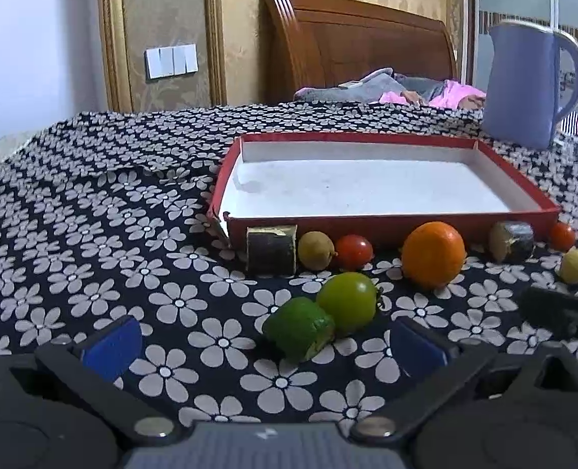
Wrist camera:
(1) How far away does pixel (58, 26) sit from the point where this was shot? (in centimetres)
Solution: 78.0cm
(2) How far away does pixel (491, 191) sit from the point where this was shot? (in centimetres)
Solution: 39.2cm
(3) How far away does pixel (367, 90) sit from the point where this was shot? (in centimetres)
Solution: 145.1cm
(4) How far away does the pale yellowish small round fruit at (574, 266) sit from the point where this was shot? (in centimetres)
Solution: 23.3cm
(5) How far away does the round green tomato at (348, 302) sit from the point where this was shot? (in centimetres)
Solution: 20.3cm
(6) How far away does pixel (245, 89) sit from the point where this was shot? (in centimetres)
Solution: 128.9cm
